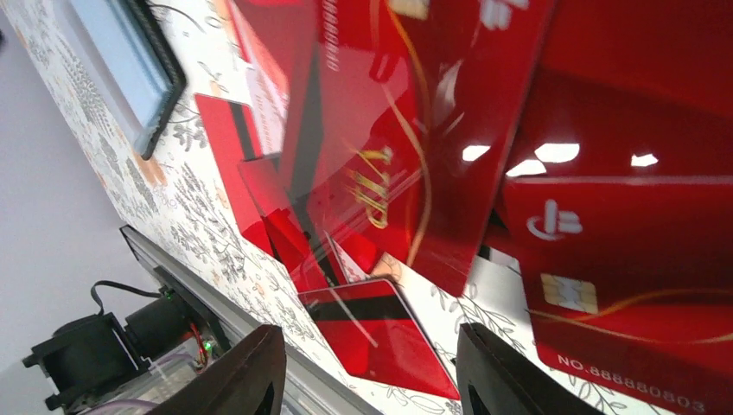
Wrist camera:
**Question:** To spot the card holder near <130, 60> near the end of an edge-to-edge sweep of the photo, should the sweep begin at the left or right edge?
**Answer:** right

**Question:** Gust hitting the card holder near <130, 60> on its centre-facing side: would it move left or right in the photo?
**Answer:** left

